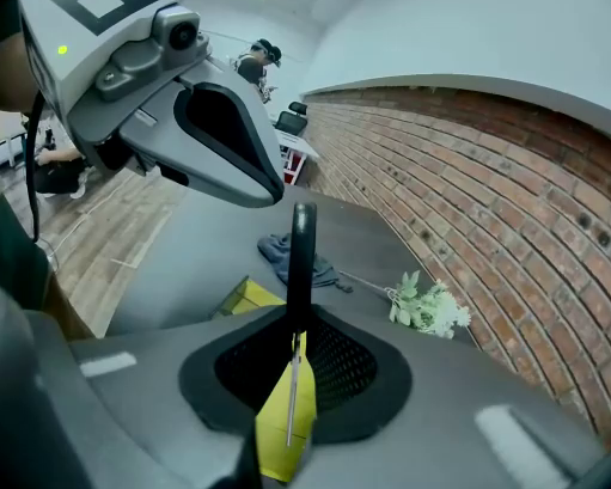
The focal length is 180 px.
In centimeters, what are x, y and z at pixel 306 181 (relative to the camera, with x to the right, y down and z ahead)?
(1.4, -73.1, 200.8)

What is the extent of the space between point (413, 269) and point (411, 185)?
0.386m

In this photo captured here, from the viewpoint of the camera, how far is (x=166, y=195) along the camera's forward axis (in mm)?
1409

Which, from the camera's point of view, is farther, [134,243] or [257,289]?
[134,243]

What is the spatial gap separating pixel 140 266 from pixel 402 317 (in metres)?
0.500

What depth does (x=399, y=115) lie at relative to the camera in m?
0.793

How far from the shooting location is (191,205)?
0.392m

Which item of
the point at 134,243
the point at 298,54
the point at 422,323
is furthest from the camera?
the point at 298,54

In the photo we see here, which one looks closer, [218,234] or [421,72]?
[218,234]

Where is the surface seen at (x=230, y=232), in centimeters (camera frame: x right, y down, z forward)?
(-16.7, -2.4, 38.5)

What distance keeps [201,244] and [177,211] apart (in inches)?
4.71

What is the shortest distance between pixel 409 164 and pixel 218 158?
90.3cm

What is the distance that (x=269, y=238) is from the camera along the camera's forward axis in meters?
0.380

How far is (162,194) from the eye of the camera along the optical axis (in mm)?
1394

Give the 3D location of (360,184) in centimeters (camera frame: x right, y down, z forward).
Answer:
(35.0, -37.2, 107.8)

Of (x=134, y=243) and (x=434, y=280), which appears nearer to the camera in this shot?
(x=434, y=280)

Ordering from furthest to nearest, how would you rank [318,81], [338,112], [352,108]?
[318,81] > [338,112] > [352,108]

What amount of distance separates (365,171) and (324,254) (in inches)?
32.30

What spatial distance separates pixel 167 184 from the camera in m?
1.518

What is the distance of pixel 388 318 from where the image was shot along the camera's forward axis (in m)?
0.375

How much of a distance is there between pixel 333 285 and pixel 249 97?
36.4 centimetres

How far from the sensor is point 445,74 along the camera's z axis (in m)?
0.400

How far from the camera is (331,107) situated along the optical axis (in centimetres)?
172.0
